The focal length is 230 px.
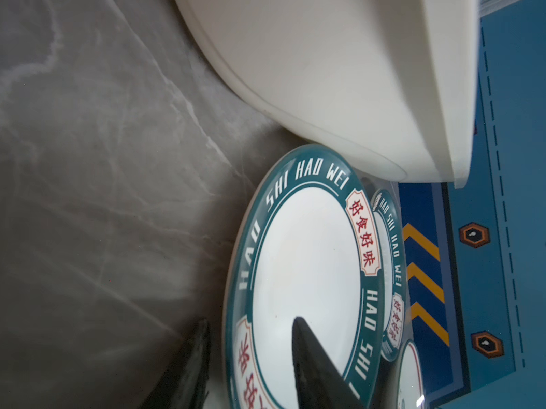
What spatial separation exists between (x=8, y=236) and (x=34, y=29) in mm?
55

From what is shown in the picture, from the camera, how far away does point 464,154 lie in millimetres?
136

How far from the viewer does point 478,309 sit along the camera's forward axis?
49.6 centimetres

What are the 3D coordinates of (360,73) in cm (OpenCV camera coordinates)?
(2.8, -4.0, 7.8)

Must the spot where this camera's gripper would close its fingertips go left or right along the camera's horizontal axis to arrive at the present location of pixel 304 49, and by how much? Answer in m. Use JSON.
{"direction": "right", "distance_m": 0.020}

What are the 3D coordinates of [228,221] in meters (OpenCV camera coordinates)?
(-0.023, 0.008, 0.113)

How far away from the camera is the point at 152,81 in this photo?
0.086 metres

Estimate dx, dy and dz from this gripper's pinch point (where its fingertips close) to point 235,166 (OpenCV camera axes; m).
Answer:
(-0.010, -0.068, 0.026)

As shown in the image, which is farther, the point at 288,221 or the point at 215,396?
the point at 288,221

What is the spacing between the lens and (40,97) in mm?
59

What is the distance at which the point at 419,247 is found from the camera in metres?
0.545

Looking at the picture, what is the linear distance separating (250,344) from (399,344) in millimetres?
268

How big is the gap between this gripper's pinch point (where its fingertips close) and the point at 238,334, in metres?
0.005

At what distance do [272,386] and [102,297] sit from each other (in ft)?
0.323

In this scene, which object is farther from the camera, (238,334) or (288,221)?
(288,221)

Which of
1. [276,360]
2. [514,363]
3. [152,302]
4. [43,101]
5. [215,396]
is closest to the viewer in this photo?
[43,101]

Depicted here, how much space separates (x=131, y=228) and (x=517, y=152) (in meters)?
0.624

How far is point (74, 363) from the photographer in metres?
0.062

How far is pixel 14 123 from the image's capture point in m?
0.054

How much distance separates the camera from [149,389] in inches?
3.07

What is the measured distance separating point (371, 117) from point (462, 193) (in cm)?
51.6

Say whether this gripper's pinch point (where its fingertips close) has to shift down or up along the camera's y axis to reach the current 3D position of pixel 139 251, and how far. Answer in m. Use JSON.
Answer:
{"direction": "up", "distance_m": 0.034}

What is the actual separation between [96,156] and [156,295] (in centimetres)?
5.0

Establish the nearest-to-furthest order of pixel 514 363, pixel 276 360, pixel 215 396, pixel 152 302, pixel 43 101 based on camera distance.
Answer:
pixel 43 101, pixel 152 302, pixel 215 396, pixel 276 360, pixel 514 363

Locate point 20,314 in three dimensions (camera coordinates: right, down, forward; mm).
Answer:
(-65, 27, 53)

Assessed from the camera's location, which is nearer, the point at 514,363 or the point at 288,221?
the point at 288,221

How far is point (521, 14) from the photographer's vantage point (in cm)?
44.6
